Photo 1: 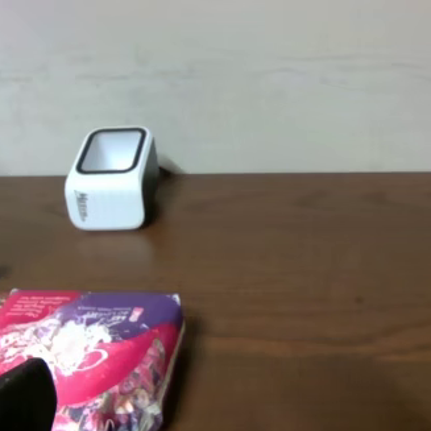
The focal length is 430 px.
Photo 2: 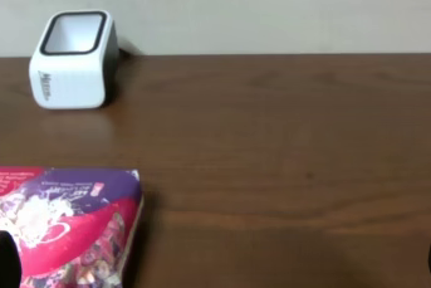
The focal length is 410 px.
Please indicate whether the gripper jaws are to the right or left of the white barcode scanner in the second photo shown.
Right.
